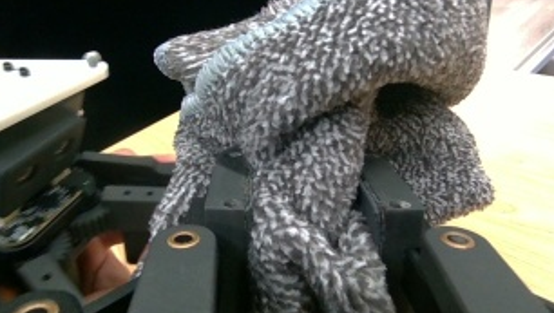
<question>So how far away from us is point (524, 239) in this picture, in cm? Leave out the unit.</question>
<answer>28.0</answer>
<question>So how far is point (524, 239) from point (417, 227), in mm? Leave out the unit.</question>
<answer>253</answer>
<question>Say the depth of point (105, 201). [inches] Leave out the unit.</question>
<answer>6.4</answer>
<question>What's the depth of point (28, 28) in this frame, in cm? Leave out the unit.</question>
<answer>70.6</answer>
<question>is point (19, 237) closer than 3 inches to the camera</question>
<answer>No.</answer>
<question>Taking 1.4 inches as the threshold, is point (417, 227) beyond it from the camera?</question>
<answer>Yes.</answer>
